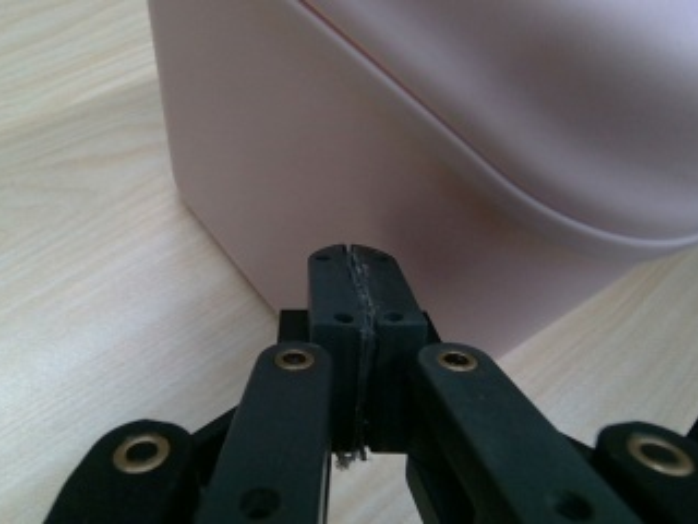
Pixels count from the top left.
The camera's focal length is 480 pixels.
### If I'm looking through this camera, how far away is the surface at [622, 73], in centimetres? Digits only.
6.5

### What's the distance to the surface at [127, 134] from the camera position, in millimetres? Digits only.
223

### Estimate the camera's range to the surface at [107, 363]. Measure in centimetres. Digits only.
16.6

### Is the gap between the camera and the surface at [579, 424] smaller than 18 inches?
yes

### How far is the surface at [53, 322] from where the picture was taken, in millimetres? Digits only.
168

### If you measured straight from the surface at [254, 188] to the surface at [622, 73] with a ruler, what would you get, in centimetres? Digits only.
10.4

